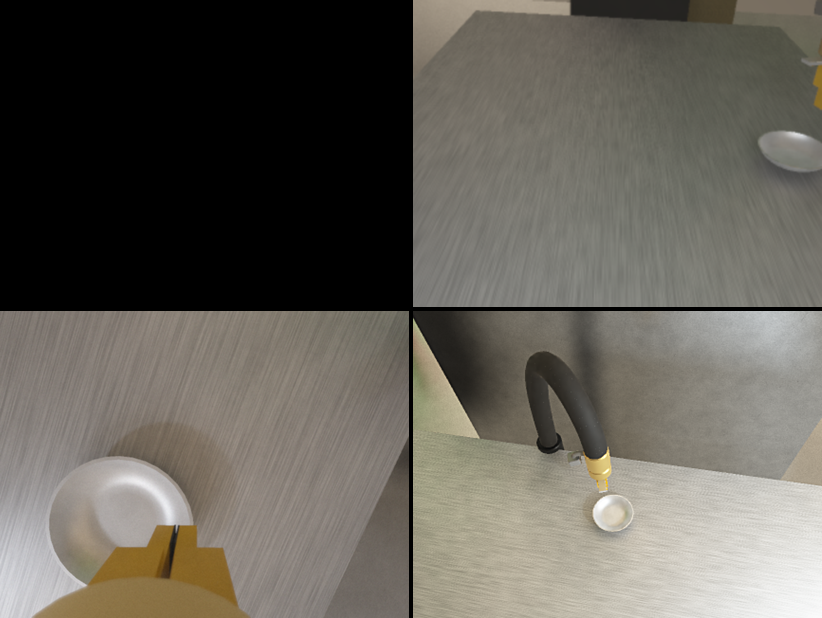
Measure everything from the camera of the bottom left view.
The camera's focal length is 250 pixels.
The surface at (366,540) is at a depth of sixty centimetres.
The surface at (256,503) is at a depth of twenty-four centimetres.
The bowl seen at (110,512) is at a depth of twenty-three centimetres.
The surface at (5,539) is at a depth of twenty-four centimetres.
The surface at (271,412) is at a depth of twenty-three centimetres.
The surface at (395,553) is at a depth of fifty-one centimetres.
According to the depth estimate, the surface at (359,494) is twenty-four centimetres from the camera.
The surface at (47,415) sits twenty-two centimetres from the camera.
